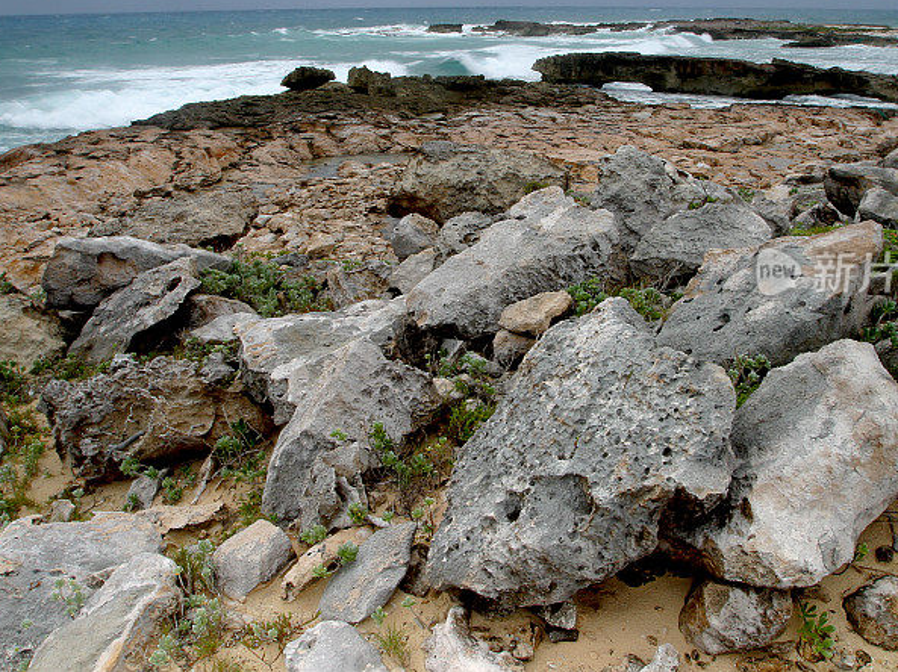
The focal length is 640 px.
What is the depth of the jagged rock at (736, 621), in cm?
215.2
